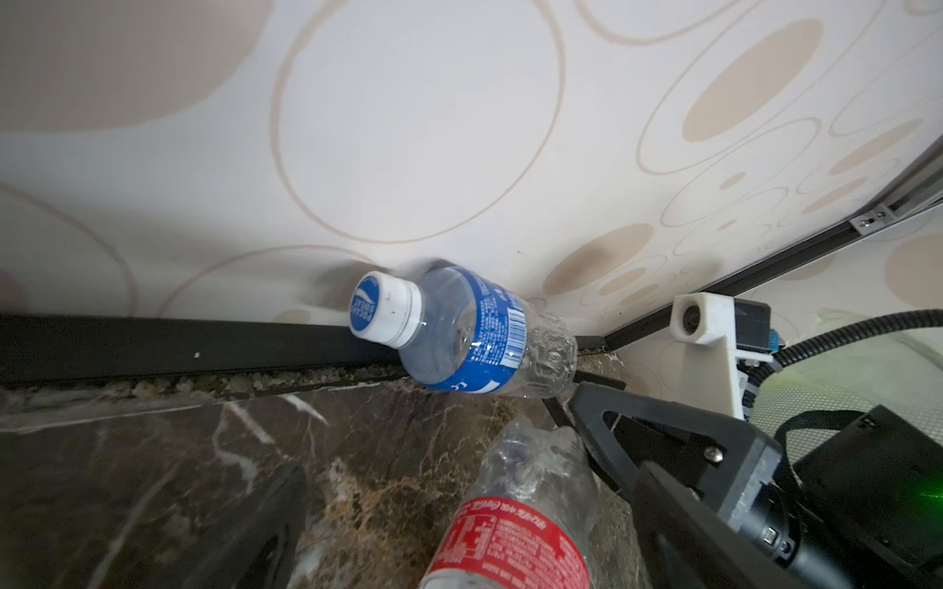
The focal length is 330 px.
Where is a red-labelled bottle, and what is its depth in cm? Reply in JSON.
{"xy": [514, 540], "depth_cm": 12.2}
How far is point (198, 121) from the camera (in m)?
0.085
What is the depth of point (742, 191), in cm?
27.1
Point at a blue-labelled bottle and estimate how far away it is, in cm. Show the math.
Location: (469, 332)
Edge pixels: (436, 389), (489, 281)
Apparent size = sqrt((489 - 436)^2 + (389 - 281)^2) = 120 px
Actual size ≈ 6.0 cm
Distance from the camera = focal length * actual size / apparent size = 330 * 6.0 / 120 = 16.5 cm
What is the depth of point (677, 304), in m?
0.236
